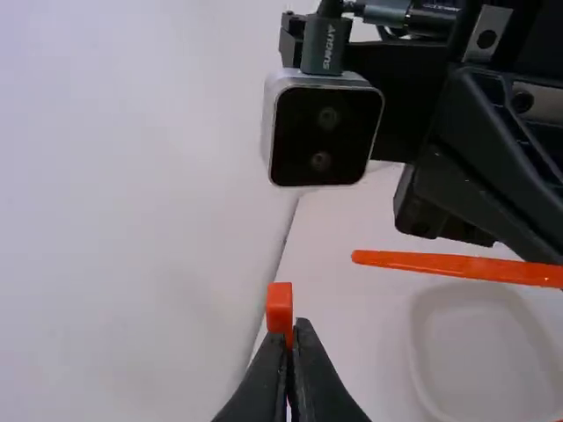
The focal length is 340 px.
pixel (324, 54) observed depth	5 in
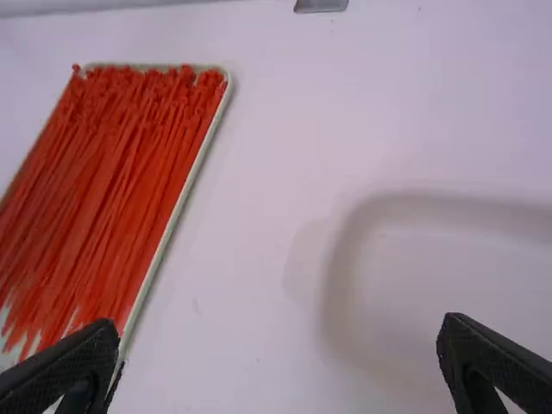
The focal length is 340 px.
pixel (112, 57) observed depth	19 in
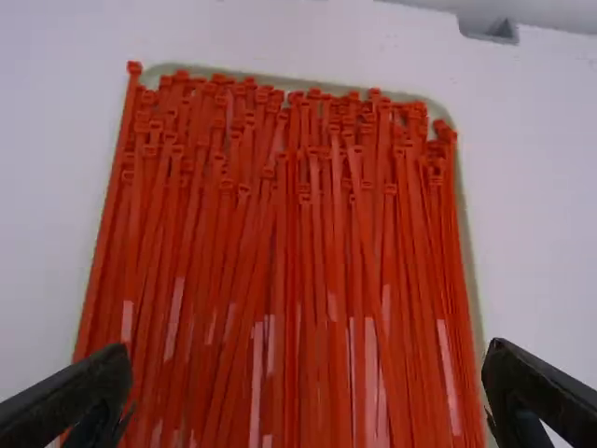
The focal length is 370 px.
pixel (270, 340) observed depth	9 in
